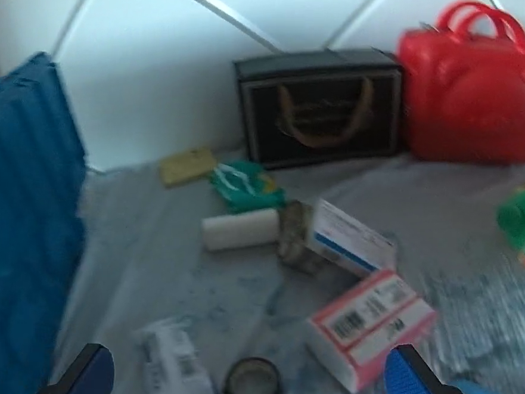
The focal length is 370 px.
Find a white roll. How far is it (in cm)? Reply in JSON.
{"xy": [239, 230], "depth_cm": 49.0}
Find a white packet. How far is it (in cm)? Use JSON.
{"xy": [173, 367], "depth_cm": 36.4}
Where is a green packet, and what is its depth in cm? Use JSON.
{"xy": [242, 186], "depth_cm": 55.9}
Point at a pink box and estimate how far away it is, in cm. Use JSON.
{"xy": [369, 325], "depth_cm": 32.7}
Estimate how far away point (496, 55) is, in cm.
43.6
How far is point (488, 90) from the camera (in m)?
0.465
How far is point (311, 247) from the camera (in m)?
0.408
